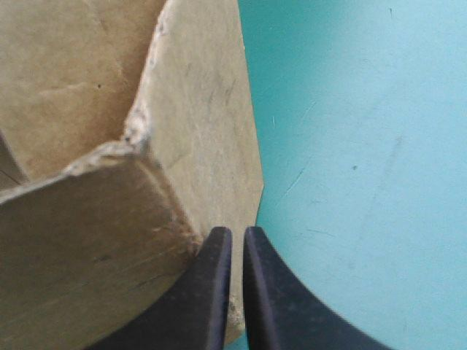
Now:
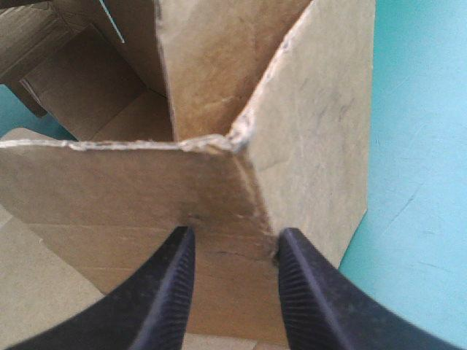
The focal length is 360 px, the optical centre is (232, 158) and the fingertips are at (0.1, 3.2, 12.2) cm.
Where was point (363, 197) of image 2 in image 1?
[259, 174]
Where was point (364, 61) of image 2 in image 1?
[236, 42]
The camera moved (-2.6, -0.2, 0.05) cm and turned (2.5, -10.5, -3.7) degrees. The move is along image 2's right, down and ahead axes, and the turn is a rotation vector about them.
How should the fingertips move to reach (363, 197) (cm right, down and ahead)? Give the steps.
Match in image 1: (259, 174)
Lens distortion: small
With the camera's turn undone = (259, 174) rotated by (-2.5, 10.5, 3.7) degrees = (326, 195)
Parallax in x = 326 - 363 = -37 px
Pixels from centre = 326 - 232 = 94 px
Depth = (focal length · move right - pixels from centre · move ahead) / parallax = (360 · (-2.6) - 94 · 0.05) / (-37) = (-936 - 4.7) / (-37) = -940.7 / (-37) = 25.4 cm
Right of the camera = (x - centre x) · depth / focal length = (363 - 232) · 25.4 / 360 = 9.2 cm
Down from the camera = (y - centre y) · depth / focal length = (197 - 158) · 25.4 / 360 = 2.8 cm
From the fingertips = (right, down, depth) - fingertips = (9.2, 2.8, 25.4) - (0.1, 3.2, 12.2) = (9.1, -0.4, 13.2) cm
Is that point where the fingertips would close? no
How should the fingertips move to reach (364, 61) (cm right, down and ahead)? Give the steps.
Match in image 1: (236, 42)
Lens distortion: small
With the camera's turn undone = (236, 42) rotated by (-2.5, 10.5, 3.7) degrees = (309, 60)
Parallax in x = 309 - 364 = -55 px
Pixels from centre = 309 - 232 = 77 px
Depth = (focal length · move right - pixels from centre · move ahead) / parallax = (360 · (-2.6) - 77 · 0.05) / (-55) = (-936 - 3.85) / (-55) = -939.85 / (-55) = 17.1 cm
Right of the camera = (x - centre x) · depth / focal length = (364 - 232) · 17.1 / 360 = 6.3 cm
Down from the camera = (y - centre y) · depth / focal length = (61 - 158) · 17.1 / 360 = -4.6 cm
From the fingertips = (right, down, depth) - fingertips = (6.3, -4.6, 17.1) - (0.1, 3.2, 12.2) = (6.2, -7.8, 4.9) cm
Is that point where the fingertips would close? no
